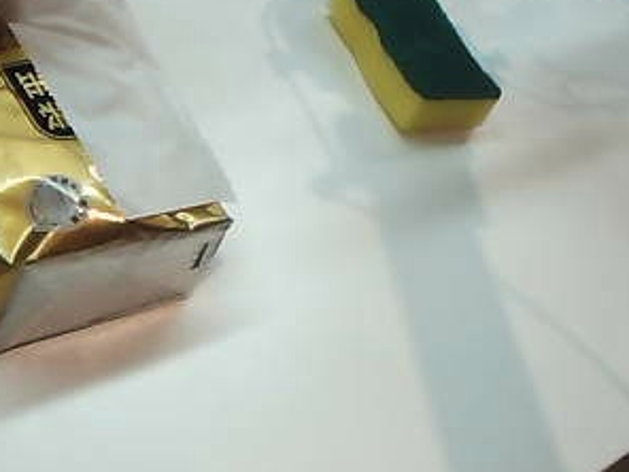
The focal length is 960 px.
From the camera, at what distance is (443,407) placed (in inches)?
18.07

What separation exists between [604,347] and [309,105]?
0.21m

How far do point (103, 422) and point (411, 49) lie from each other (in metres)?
0.31

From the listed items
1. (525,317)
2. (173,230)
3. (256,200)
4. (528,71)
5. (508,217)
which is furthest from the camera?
(528,71)

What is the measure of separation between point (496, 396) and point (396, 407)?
6.2cm

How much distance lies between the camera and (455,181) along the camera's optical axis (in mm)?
576

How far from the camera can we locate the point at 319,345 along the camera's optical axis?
17.66 inches

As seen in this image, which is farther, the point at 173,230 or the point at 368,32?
the point at 368,32

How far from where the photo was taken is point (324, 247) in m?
0.49

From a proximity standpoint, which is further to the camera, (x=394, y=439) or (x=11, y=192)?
(x=394, y=439)

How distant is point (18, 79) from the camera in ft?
1.23

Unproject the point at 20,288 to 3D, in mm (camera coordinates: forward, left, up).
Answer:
(344, 106, -19)

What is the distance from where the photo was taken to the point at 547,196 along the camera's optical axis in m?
0.61

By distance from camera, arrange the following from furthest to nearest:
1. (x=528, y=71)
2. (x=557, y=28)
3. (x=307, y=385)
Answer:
(x=557, y=28) > (x=528, y=71) > (x=307, y=385)

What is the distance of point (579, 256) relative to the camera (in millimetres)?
586

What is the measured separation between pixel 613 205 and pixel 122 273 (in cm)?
37.4

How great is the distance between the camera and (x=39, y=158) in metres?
0.36

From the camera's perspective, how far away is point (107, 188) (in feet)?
1.19

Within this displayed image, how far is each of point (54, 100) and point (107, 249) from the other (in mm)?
64

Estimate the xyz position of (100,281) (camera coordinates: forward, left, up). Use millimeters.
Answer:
(375, 84, -18)

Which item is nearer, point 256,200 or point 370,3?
point 256,200

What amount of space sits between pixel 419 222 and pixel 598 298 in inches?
4.71

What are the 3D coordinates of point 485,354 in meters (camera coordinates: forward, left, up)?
(0.496, -0.088, -0.061)
